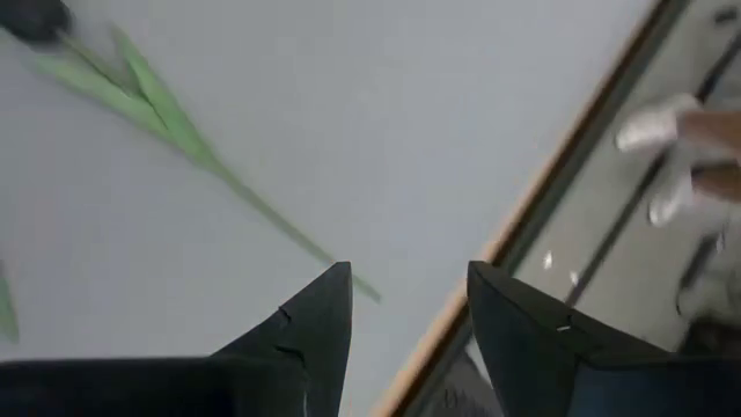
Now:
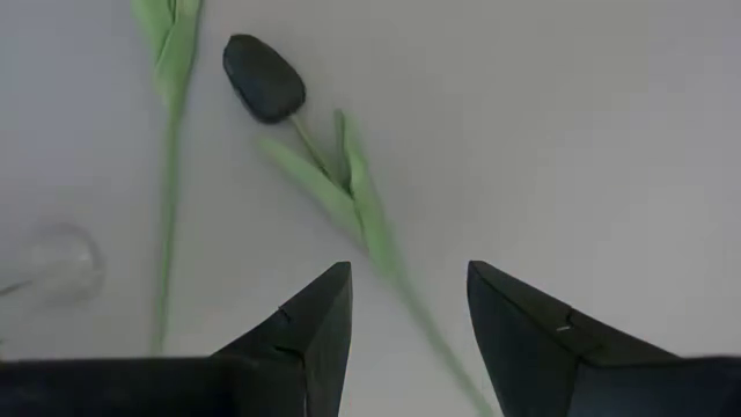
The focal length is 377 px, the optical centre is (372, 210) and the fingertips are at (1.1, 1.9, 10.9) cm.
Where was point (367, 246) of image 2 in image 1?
[174, 139]
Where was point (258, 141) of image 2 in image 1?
[26, 57]
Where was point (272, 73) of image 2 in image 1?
out of view
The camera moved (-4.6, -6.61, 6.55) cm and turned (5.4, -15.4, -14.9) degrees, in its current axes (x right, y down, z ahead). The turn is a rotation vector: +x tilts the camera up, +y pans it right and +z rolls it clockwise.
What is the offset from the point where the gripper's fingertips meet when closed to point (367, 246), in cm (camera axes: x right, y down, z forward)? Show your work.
Same point in image 1: (174, 139)
Lens distortion: small
Corrected for the turn = (174, 139) rotated by (-5.4, 15.4, 14.9) degrees = (308, 149)
Shift in y = 149 - 246 = -97 px
Pixels from centre = 149 - 210 = -61 px
Depth = (focal length * move down - pixels from centre * move ahead) / shift = (377 * (-6.61) - (-61) * 6.55) / (-97) = (-2491.97 - (-399.55)) / (-97) = -2092.42 / (-97) = 21.6 cm
Right of the camera = (x - centre x) * depth / focal length = (367 - 372) * 21.6 / 377 = -0.3 cm
Down from the camera = (y - centre y) * depth / focal length = (246 - 210) * 21.6 / 377 = 2.1 cm
From the fingertips = (right, down, depth) - fingertips = (-0.3, 2.1, 21.6) - (1.1, 1.9, 10.9) = (-1.4, 0.2, 10.7) cm
Between the fingers? no
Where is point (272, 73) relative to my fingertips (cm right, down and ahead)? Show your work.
Same point in image 1: out of view, so can't triangulate
Depth ≈ 19.1 cm
Right of the camera = (x - centre x) * depth / focal length = (272 - 372) * 19.1 / 377 = -5.1 cm
Down from the camera = (y - centre y) * depth / focal length = (73 - 210) * 19.1 / 377 = -6.9 cm
From the fingertips = (right, down, depth) - fingertips = (-5.1, -6.9, 19.1) - (1.1, 1.9, 10.9) = (-6.2, -8.8, 8.2) cm
Between the fingers? no
